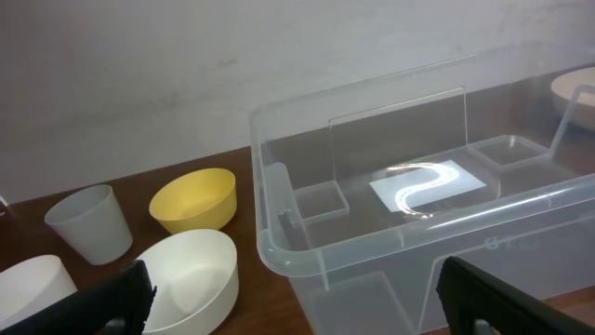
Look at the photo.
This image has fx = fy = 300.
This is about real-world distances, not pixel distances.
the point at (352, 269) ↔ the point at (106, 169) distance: 25.1 inches
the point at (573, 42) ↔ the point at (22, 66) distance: 41.9 inches
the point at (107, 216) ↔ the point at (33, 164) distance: 15.6 inches
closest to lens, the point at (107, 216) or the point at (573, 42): the point at (107, 216)
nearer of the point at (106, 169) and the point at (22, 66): the point at (22, 66)
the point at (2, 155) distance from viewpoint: 23.5 inches
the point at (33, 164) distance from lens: 24.1 inches
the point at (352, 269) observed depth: 6.7 inches
